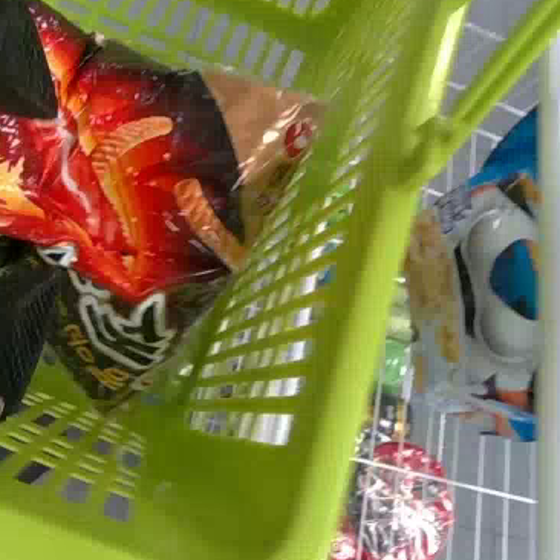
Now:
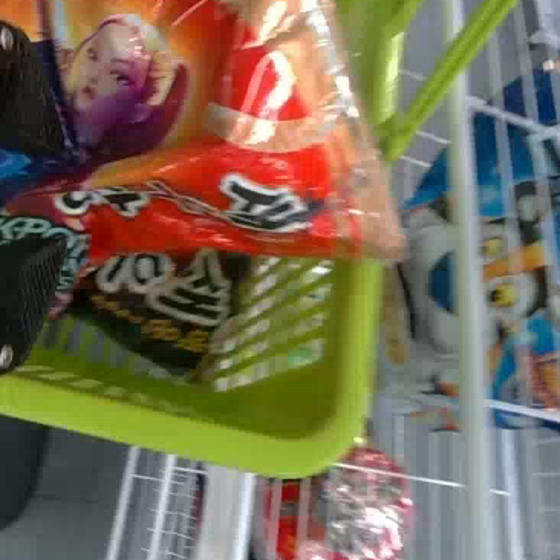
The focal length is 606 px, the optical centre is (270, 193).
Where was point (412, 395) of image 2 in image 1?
[461, 396]
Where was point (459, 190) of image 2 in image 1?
[552, 177]
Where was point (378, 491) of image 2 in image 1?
[416, 491]
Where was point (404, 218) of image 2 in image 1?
[465, 197]
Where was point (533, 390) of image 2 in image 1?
out of view
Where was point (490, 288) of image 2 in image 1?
out of view
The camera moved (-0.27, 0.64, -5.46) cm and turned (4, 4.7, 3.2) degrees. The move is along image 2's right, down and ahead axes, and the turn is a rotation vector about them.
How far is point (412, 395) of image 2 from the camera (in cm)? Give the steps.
Same point in image 1: (461, 396)
Lens distortion: small
Corrected for the turn = (461, 396) rotated by (-4, -4.7, -3.2) degrees = (424, 429)
Shift in y = 429 - 395 = 34 px
Pixels from centre = 429 - 193 = 236 px
Depth = (focal length * move down - pixels from centre * move ahead) / shift = (606 * 0.64 - 236 * (-5.46)) / 34 = (387.84 - (-1288.56)) / 34 = 1676.4 / 34 = 49.3 cm
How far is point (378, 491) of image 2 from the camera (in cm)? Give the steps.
Same point in image 1: (416, 491)
Lens distortion: small
Corrected for the turn = (416, 491) rotated by (-4, -4.7, -3.2) degrees = (387, 532)
Shift in y = 532 - 491 = 41 px
Pixels from centre = 532 - 193 = 339 px
Depth = (focal length * move down - pixels from centre * move ahead) / shift = (606 * 0.64 - 339 * (-5.46)) / 41 = (387.84 - (-1850.94)) / 41 = 2238.78 / 41 = 54.6 cm
